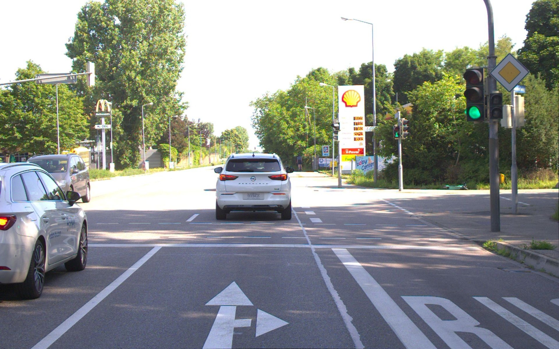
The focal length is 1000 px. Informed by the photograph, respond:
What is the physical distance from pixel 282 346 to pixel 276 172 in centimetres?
1512

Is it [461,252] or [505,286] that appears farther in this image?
[461,252]

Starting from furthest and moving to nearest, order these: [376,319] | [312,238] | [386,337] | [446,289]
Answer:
[312,238] > [446,289] > [376,319] > [386,337]

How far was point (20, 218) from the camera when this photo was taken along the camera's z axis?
32.2ft

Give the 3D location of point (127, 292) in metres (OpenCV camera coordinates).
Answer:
(-1.68, 1.35, 11.20)

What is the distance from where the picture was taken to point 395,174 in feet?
167

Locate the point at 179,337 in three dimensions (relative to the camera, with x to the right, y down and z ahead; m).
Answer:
(-0.82, 1.40, 8.40)

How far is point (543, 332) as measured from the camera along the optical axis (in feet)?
29.5

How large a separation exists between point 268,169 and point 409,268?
9259mm

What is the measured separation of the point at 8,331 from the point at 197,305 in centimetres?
213

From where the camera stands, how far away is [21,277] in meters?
9.90

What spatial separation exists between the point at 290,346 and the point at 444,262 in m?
7.31

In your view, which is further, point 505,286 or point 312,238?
point 312,238

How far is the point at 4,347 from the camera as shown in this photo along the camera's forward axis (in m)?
7.89

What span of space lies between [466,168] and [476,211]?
65.1ft

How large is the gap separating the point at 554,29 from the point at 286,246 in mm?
38500

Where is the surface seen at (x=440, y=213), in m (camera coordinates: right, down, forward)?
(4.34, 1.14, 26.51)

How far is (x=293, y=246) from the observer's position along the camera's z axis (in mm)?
16950

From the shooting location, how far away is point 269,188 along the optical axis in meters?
23.0

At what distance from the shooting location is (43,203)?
35.9 ft

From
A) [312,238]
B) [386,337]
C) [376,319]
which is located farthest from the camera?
[312,238]

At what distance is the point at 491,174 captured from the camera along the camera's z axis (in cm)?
4531
